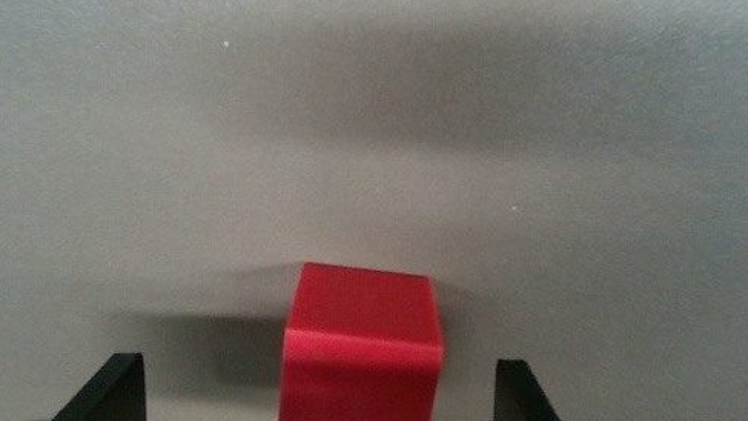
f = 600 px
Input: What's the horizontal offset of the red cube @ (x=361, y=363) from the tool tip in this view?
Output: 0.011m right
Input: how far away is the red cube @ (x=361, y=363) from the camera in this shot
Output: 0.126m
